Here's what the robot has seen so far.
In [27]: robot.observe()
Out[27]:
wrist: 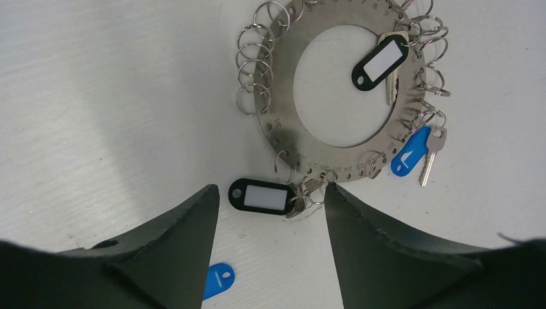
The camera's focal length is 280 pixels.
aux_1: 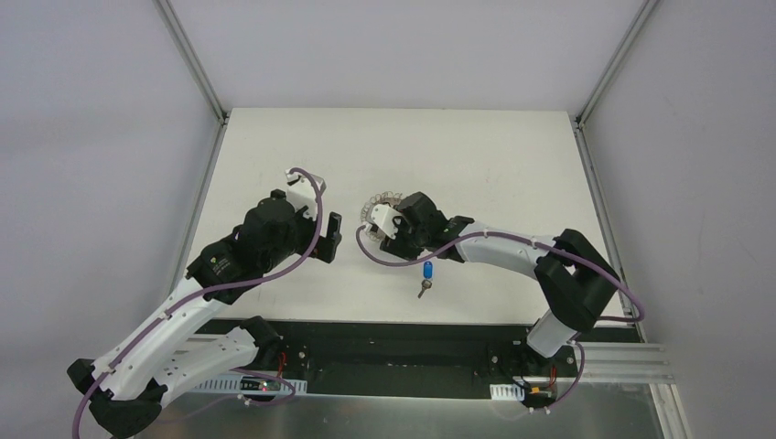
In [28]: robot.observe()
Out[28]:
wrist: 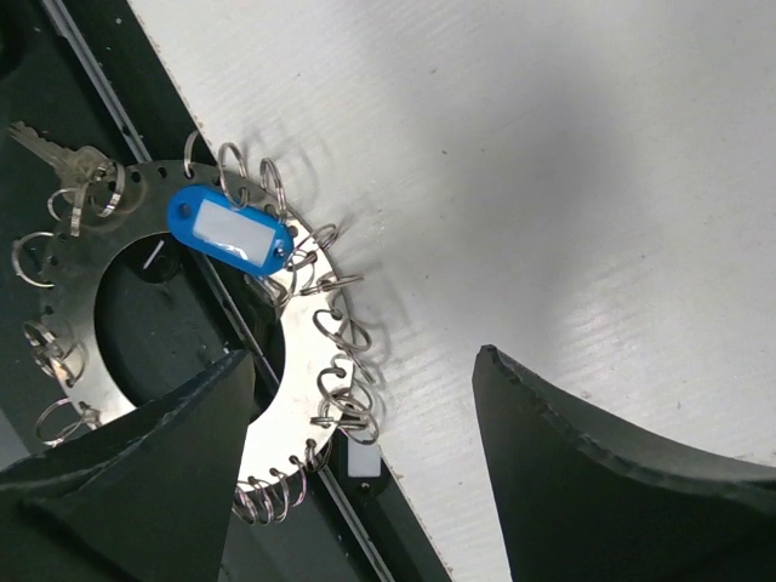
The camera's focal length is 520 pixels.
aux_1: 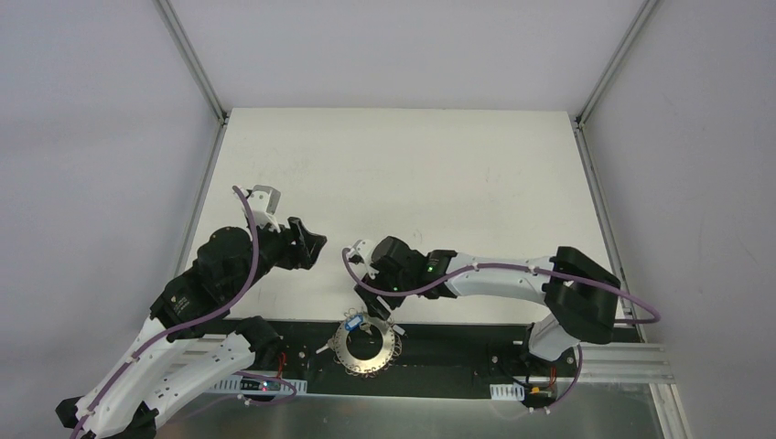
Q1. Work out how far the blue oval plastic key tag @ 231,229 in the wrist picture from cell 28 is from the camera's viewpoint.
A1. As far as I can tell, the blue oval plastic key tag @ 231,229 in the wrist picture from cell 28 is 18.8cm from the camera.

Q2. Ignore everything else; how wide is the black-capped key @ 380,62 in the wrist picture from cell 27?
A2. The real width of the black-capped key @ 380,62 in the wrist picture from cell 27 is roughly 2.2cm.

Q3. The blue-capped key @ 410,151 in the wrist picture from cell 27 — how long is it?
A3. Physically, the blue-capped key @ 410,151 in the wrist picture from cell 27 is about 4.8cm in length.

